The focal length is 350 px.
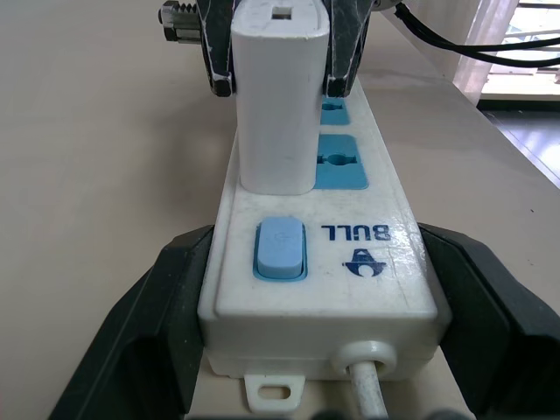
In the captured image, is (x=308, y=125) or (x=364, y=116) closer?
(x=308, y=125)

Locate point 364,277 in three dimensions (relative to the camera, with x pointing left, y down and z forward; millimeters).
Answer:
(-20, 16, 82)

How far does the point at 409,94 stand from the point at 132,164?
0.633ft

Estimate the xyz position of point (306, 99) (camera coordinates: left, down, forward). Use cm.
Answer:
(-0.6, -2.7, 8.2)

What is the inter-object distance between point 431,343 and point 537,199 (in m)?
0.13

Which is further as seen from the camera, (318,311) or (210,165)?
(210,165)

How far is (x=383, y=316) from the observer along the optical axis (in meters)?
0.07

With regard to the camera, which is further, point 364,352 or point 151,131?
point 151,131

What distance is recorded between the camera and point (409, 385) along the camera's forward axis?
0.10 m

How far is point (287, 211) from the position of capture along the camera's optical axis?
9.9 cm

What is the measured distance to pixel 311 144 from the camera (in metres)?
0.10

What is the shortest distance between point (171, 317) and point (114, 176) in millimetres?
120

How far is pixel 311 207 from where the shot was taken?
10.0 cm

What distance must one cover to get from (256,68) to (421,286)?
0.205 feet

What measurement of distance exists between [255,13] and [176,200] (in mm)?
91

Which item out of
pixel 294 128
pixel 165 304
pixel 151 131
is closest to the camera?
pixel 165 304

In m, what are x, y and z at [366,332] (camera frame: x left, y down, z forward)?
(-0.020, 0.028, 0.078)

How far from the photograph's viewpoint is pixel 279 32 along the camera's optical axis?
7.3 cm

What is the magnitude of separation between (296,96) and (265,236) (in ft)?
0.11

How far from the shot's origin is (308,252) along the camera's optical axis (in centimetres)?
8.8

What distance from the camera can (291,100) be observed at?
81 mm

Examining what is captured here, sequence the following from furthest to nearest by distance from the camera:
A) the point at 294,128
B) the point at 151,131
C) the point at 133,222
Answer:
the point at 151,131 → the point at 133,222 → the point at 294,128

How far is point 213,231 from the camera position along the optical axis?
0.326 ft
